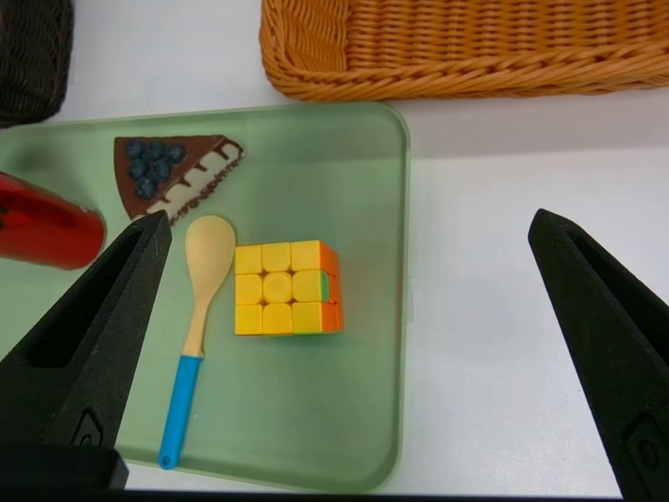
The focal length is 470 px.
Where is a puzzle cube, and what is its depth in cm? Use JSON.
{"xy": [286, 272], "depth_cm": 28.4}
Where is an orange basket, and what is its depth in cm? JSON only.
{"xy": [363, 41], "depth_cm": 34.8}
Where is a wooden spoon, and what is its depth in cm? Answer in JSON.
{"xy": [209, 234], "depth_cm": 35.2}
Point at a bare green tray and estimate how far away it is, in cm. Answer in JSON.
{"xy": [295, 407], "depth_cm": 32.0}
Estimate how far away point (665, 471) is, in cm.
6.9
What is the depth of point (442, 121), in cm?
33.4
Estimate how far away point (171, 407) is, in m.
0.327
